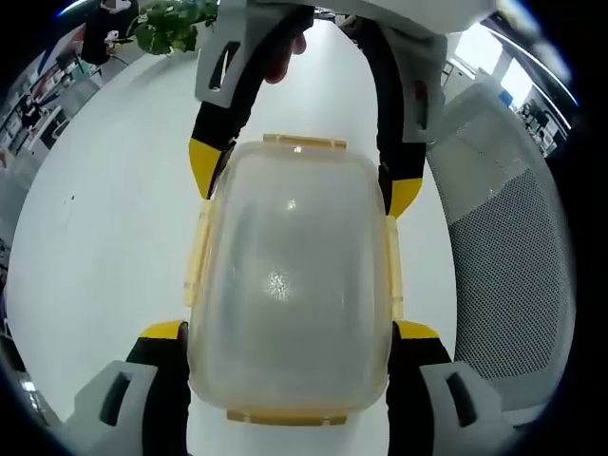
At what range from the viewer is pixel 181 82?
1.008 feet

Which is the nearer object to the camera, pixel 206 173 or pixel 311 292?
pixel 206 173

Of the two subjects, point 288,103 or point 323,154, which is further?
point 288,103

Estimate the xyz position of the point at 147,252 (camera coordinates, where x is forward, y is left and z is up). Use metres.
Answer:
(0.162, 0.153, -0.023)

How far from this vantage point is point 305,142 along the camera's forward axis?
17.0 cm

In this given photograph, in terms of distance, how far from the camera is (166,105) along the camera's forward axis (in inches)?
10.42

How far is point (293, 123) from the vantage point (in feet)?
0.806

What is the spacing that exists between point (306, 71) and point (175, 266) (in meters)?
0.424

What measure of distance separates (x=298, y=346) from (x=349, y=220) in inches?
4.00

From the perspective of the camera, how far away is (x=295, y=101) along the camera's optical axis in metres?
0.270

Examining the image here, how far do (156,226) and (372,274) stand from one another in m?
0.210

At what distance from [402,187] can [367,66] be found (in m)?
0.520

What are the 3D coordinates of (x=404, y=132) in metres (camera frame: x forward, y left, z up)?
(0.081, -0.052, 0.048)

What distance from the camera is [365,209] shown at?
0.158 m

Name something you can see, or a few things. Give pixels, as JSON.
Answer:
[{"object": "white table", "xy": [104, 256]}, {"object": "clear plastic food container", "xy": [291, 285]}, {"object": "potted plant", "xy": [166, 24]}]

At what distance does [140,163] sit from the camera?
206 mm

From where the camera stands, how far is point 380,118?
0.284 feet

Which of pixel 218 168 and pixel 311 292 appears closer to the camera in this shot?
pixel 218 168
